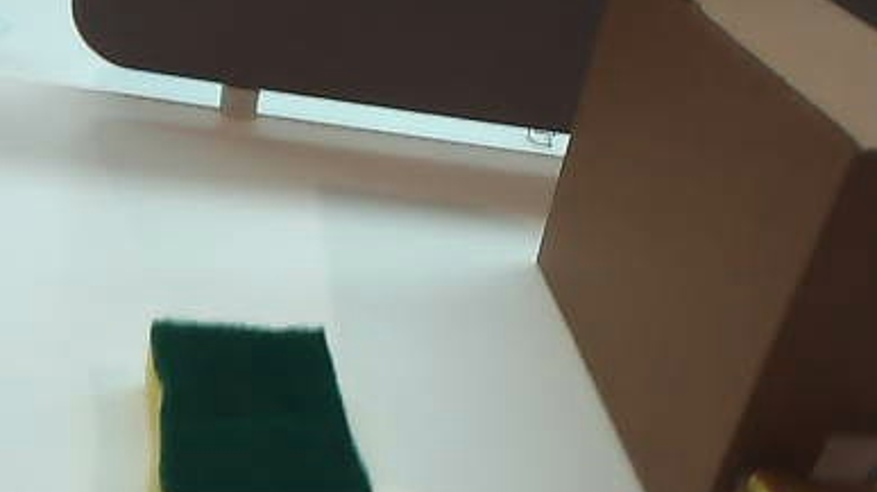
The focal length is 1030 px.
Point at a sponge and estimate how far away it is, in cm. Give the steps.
Pixel: (259, 481)
Endpoints: (152, 444), (351, 438)
Size in the image = sqrt((351 - 152)^2 + (444 - 438)^2) = 199 px
Real size: about 6.9 cm
Depth = focal length * real size / size in the image = 1030 * 6.9 / 199 = 35.7 cm
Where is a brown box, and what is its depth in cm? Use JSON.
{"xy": [803, 236], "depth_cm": 32.9}
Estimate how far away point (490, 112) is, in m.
0.679
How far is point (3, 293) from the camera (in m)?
0.442
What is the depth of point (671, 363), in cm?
41.1
